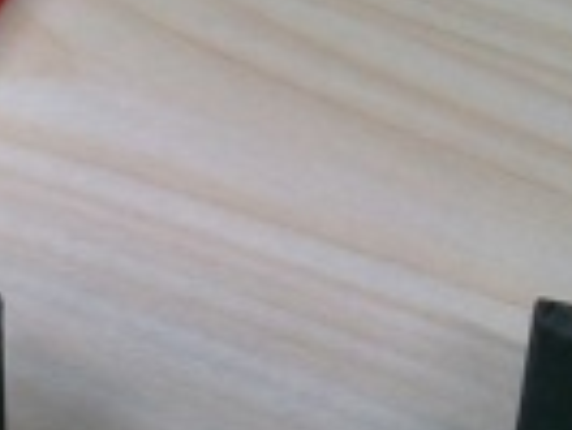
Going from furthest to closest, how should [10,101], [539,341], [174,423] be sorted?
1. [10,101]
2. [174,423]
3. [539,341]

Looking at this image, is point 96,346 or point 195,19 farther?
point 195,19

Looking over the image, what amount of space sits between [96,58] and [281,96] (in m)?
0.029

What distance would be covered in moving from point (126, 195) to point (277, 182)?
0.069ft

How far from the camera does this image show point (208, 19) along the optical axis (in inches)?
5.87

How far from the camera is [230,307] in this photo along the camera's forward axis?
119mm

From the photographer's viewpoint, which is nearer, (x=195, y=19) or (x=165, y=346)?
(x=165, y=346)

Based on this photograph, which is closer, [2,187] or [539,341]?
[539,341]

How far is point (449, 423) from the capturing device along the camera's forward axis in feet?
0.371

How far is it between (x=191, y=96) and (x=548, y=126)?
0.052m

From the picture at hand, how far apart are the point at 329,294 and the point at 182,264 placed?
0.019m

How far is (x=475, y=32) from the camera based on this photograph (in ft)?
0.500

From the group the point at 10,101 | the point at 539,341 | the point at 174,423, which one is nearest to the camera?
the point at 539,341

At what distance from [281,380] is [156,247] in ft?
0.082

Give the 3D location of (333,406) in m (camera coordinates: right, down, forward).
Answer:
(0.005, 0.023, 0.113)

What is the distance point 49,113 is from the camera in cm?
13.5

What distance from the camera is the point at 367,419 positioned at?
0.112 meters

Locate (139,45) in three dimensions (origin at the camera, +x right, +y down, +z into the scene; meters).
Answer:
(-0.023, -0.026, 0.145)

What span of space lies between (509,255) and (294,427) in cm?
3.9

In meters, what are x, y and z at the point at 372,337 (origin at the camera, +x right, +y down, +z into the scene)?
(0.010, 0.016, 0.119)

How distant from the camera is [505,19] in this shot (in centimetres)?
15.5

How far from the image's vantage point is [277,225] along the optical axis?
128 mm

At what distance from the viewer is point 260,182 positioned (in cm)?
13.1
